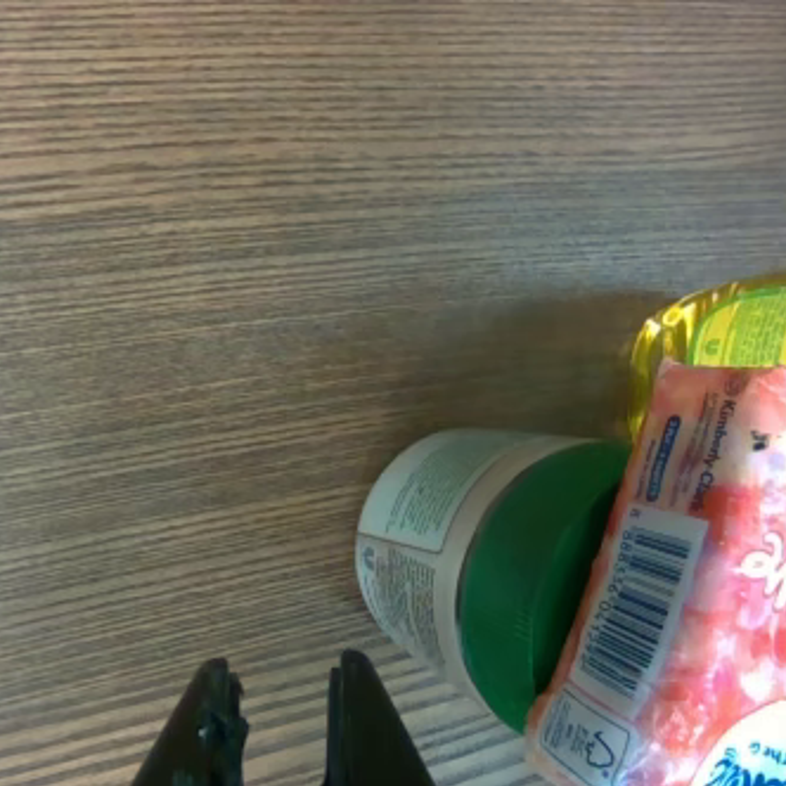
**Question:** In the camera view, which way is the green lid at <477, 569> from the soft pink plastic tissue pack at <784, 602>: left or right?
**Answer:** Left.

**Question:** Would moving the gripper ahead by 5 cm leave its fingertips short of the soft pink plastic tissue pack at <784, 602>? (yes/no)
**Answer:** No.

